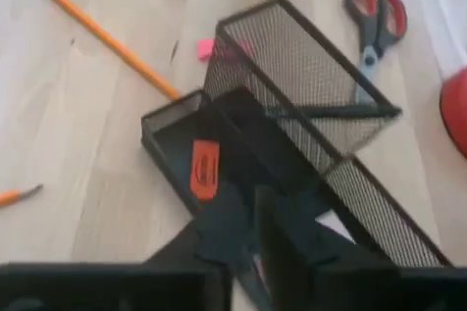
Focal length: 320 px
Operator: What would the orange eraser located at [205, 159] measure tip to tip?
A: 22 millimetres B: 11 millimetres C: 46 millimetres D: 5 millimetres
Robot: C: 46 millimetres
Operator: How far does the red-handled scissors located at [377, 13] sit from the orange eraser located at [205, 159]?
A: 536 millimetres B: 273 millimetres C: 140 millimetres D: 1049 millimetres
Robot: B: 273 millimetres
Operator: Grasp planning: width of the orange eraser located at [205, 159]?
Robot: 20 millimetres.
